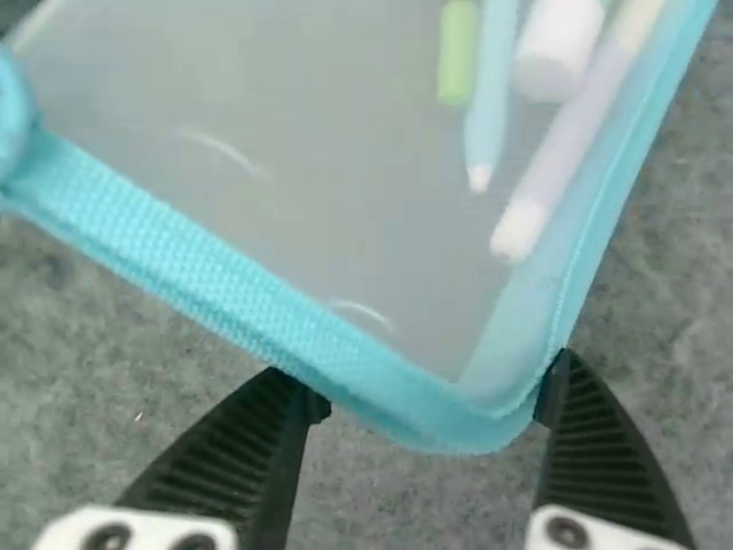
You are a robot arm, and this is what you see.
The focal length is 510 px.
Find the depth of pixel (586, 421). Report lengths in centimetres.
9.9 cm
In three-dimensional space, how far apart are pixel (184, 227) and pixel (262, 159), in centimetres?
7.7 cm
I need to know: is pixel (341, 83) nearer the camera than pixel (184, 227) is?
no
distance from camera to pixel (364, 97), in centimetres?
15.7 cm
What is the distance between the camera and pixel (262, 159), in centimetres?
15.5 cm
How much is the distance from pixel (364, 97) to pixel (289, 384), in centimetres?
9.2 cm
